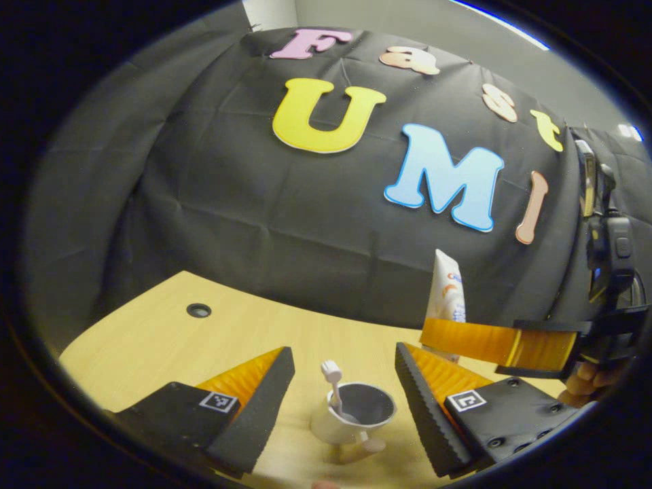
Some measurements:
Work out how far the surface at 357,90 is from the camera's viewpoint. Measure in m. Leave out the unit. Answer: 0.540
Work out how far the surface at 305,162 is from the camera's viewpoint. Measure in m. Leave out the unit. Answer: 0.598
Work out how far the surface at 214,223 is from the camera's viewpoint. Measure in m. Leave out the unit. Answer: 0.630
Work out how far the surface at 283,360 is from the camera's viewpoint. Measure in m. Leave out the unit. Answer: 0.123
Work out how far the surface at 212,155 is from the camera's viewpoint. Measure in m. Leave out the unit. Answer: 0.581
Work out how far the surface at 337,280 is from the camera's viewpoint. Measure in m. Leave out the unit. Answer: 0.672
